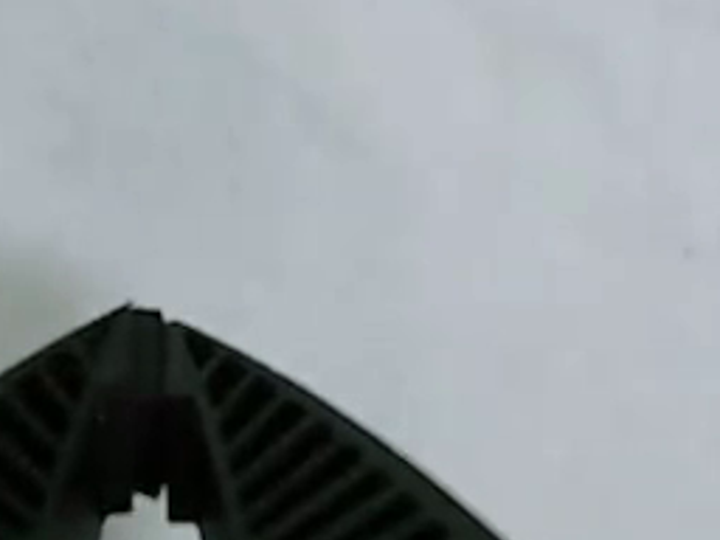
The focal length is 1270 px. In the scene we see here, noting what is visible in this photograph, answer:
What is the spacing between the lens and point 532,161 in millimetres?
152

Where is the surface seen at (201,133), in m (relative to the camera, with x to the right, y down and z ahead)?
(-0.019, -0.016, 0.151)

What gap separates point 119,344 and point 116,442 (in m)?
0.01

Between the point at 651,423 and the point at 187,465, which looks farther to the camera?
the point at 651,423

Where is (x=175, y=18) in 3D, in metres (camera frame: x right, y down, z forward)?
(-0.022, -0.031, 0.152)

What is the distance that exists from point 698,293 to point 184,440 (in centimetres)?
6.6

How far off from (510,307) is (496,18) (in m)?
0.04

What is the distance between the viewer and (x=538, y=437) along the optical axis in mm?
149

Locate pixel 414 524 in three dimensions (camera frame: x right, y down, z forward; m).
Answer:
(0.004, 0.019, 0.100)

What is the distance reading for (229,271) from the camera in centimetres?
15.0

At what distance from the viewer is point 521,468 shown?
149 mm

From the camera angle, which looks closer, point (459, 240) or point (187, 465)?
point (187, 465)

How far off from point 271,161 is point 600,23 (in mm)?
43

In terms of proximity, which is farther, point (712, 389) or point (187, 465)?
point (712, 389)

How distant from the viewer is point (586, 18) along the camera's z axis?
154mm

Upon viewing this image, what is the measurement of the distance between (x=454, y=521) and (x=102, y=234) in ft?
0.22

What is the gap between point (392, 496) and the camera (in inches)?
4.03

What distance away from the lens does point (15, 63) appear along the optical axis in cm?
15.1

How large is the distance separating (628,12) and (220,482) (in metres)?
0.08

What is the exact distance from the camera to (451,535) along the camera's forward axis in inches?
3.89

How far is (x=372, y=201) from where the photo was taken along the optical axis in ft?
0.49
